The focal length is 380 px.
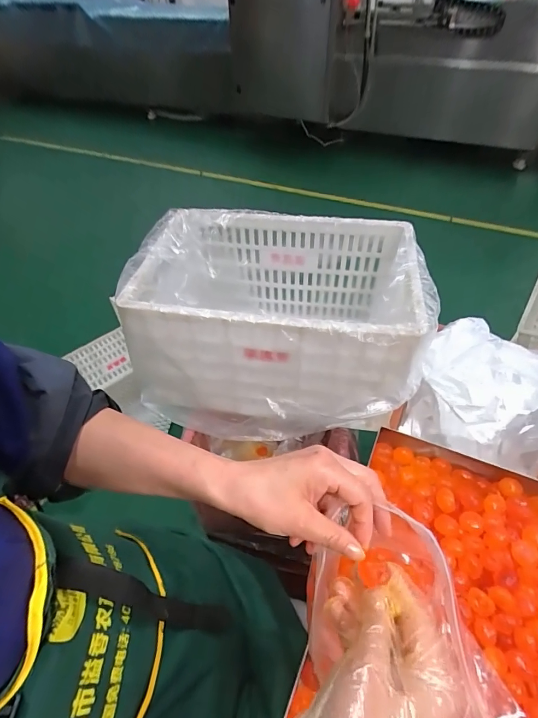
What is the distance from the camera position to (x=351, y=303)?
0.885m

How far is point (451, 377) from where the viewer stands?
688 millimetres

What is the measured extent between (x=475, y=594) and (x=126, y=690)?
1.175ft

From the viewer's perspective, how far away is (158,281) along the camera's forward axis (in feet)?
2.103

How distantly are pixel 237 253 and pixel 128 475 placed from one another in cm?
59.5

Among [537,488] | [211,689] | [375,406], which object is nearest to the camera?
[211,689]

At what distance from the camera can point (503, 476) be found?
1.597 feet

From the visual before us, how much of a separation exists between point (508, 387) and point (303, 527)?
1.765 feet

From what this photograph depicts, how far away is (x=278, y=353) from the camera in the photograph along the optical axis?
0.623 metres

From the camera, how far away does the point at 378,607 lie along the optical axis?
11.03 inches

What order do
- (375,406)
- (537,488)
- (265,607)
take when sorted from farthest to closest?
1. (375,406)
2. (265,607)
3. (537,488)

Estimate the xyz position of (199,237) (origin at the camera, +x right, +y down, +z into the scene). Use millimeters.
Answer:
(-141, -248, 783)

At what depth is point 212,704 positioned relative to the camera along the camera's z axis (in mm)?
406

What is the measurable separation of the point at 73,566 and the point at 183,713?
0.620 feet

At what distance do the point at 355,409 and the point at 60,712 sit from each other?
49.9 centimetres

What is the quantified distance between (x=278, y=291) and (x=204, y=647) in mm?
670

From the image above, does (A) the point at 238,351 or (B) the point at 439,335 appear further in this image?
(B) the point at 439,335

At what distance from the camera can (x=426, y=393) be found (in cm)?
82.1

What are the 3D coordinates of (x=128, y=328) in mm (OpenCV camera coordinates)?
(-225, -49, 617)

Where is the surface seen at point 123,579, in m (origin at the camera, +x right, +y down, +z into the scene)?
(-0.142, 0.215, 0.375)

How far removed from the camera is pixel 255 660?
0.477m

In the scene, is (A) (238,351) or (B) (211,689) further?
(A) (238,351)
